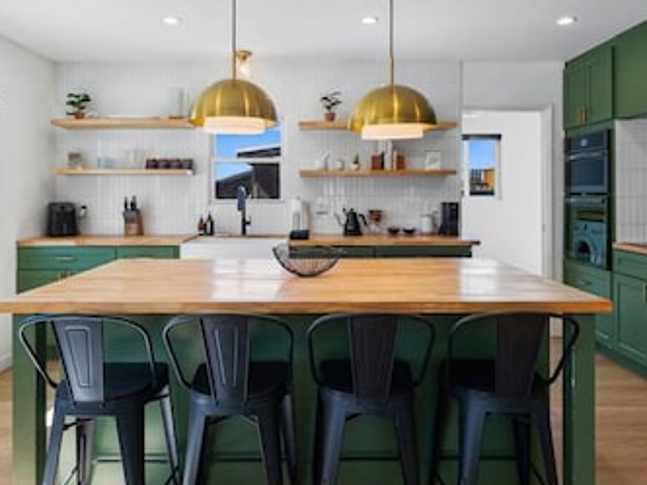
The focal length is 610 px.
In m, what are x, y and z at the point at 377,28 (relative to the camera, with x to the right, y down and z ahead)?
(0.38, -1.51, 4.22)

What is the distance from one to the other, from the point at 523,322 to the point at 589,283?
3218mm

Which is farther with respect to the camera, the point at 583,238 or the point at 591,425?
the point at 583,238

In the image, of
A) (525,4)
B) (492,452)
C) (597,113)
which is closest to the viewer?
(492,452)

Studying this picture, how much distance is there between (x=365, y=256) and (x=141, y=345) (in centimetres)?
262

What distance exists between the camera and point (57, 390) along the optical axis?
2.20 meters

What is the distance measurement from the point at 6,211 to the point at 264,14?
8.07 ft

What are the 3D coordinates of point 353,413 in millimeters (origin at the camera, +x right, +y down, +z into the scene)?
(101, 573, 2146)

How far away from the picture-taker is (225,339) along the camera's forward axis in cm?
205

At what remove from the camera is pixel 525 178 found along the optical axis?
651cm

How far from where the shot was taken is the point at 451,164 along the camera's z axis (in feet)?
17.9

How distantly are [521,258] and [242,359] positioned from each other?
5151 millimetres

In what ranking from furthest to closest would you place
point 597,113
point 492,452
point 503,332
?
point 597,113
point 492,452
point 503,332

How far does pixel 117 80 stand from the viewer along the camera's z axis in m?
5.41

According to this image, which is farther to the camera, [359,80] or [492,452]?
[359,80]

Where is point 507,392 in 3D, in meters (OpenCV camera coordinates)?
(0.63, 0.51, 2.19)

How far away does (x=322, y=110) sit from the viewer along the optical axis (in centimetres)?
542

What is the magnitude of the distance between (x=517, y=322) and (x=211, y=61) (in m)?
4.03

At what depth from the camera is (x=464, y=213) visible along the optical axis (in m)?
7.03

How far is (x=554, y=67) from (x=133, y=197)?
12.9 ft

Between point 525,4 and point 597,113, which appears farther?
point 597,113

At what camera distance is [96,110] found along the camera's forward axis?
5.43 m

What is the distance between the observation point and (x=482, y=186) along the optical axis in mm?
7048
